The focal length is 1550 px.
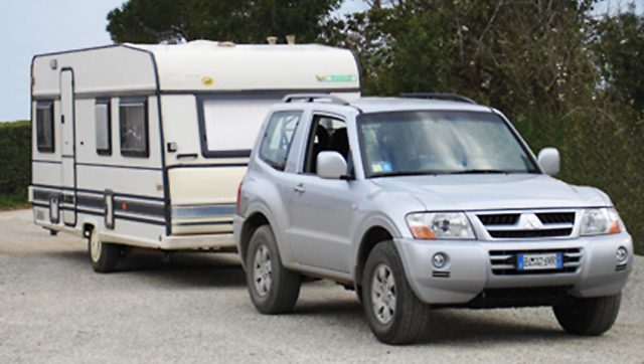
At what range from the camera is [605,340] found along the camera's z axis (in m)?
11.3

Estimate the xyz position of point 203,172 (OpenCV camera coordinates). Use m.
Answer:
(-1.23, -0.10, 16.20)

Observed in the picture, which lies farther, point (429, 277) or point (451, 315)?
point (451, 315)

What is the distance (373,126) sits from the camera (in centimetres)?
1233

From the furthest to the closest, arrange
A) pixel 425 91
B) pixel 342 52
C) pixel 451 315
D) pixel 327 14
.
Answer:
pixel 327 14
pixel 425 91
pixel 342 52
pixel 451 315

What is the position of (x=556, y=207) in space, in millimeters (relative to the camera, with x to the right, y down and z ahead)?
(1645, 180, 10867)

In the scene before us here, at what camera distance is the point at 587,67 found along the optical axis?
88.6 feet

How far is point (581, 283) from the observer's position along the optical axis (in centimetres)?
1084

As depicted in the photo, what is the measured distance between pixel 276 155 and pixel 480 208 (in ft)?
11.0

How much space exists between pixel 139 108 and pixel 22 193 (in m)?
18.0

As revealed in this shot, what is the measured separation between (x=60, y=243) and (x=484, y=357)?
44.6ft

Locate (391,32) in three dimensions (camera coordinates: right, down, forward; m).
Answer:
(1.60, -3.42, 35.53)

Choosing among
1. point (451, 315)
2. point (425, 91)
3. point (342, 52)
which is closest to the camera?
point (451, 315)

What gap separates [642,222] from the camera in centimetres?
1938

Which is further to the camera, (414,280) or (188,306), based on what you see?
(188,306)

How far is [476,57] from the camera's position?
2819cm

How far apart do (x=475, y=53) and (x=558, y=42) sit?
5.39ft

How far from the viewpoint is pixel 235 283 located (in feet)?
54.5

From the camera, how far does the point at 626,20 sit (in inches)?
1120

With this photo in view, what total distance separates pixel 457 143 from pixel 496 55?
16410 millimetres

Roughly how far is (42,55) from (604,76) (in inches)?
442

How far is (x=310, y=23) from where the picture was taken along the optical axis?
36.3 m

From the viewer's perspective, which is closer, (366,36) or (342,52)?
(342,52)
